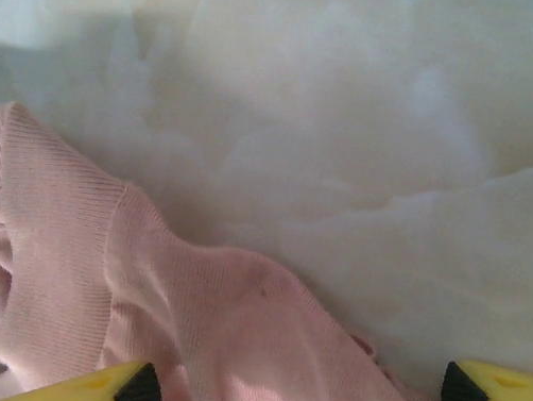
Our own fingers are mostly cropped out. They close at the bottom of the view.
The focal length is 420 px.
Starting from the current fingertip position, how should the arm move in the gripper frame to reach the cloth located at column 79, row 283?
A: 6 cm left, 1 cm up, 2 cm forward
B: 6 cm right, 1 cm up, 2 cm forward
A
